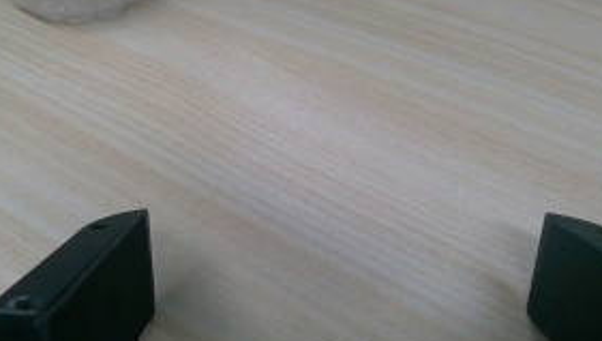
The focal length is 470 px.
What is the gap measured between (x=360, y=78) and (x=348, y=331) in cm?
7.2

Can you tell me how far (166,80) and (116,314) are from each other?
8.0 cm

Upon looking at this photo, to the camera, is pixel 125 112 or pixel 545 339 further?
pixel 125 112

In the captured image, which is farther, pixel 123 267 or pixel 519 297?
pixel 519 297

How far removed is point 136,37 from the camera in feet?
0.47

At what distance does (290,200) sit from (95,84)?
6.7cm

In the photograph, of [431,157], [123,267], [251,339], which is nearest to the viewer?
[123,267]

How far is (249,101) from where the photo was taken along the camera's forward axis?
131 mm

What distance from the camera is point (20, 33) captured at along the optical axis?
0.14 m

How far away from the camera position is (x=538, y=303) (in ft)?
0.30

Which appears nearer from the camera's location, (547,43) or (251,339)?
(251,339)

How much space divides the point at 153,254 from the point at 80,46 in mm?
73

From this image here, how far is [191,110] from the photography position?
0.423 ft

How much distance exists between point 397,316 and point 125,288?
0.06 metres

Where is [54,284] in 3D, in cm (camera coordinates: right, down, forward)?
(-3.2, 1.5, 5.9)

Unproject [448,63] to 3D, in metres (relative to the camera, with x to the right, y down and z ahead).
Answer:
(0.043, -0.031, 0.140)

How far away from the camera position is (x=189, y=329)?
0.319ft

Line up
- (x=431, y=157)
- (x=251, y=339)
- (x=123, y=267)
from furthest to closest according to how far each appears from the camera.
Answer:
(x=431, y=157)
(x=251, y=339)
(x=123, y=267)

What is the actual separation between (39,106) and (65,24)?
0.03 m

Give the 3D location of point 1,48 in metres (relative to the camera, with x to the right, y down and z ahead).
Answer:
(-0.090, -0.037, 0.140)

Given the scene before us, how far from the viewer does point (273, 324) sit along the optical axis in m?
0.10

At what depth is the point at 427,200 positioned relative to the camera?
0.12 metres

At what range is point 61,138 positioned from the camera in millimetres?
124
